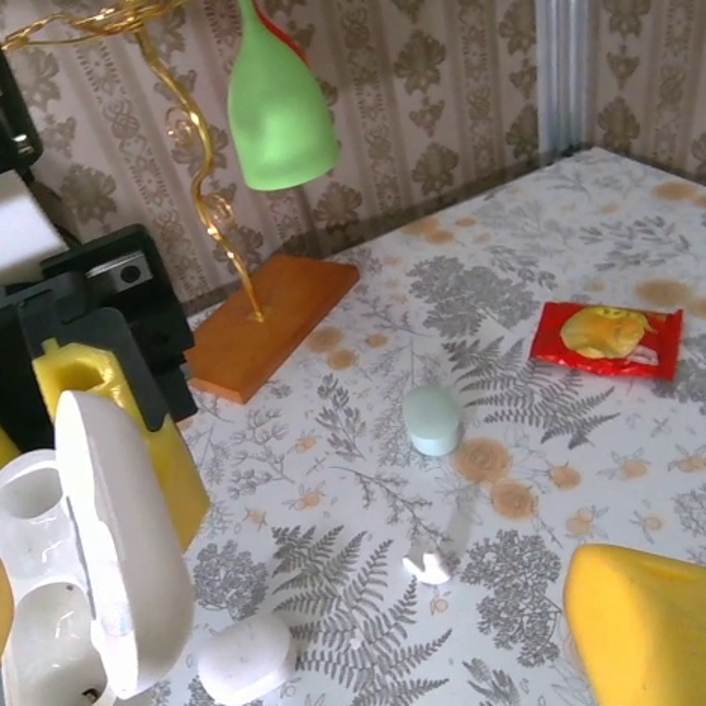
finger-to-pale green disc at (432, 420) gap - 365 mm
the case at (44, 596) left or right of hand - left
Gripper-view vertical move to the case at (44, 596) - down
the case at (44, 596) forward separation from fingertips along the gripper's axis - 11 mm
